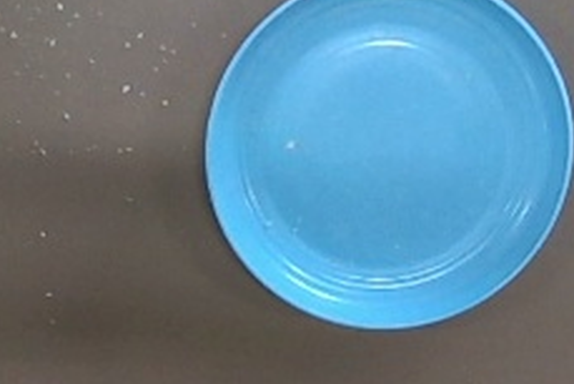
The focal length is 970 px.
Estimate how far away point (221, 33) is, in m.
0.53
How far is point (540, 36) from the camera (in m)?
0.53
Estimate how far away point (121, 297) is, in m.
0.57
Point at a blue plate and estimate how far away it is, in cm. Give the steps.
Location: (392, 121)
Edge pixels: (206, 148), (572, 148)
Span in the image = 572 - 206 = 366 px
Real span: about 19.7 cm
Depth = focal length * real span / span in the image = 970 * 19.7 / 366 = 52.2 cm
